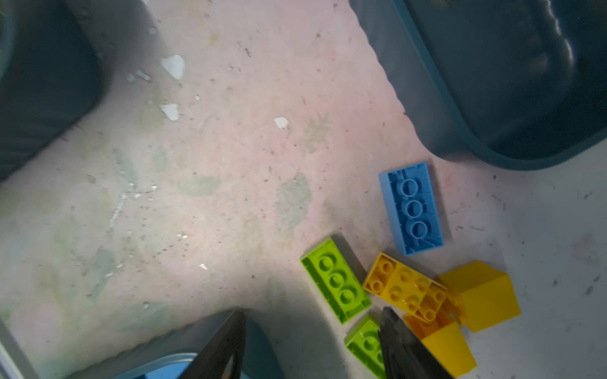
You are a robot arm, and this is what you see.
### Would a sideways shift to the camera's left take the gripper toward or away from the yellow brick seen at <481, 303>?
Away from

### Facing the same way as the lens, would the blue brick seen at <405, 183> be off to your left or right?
Right

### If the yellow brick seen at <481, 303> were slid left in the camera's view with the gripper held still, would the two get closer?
Yes

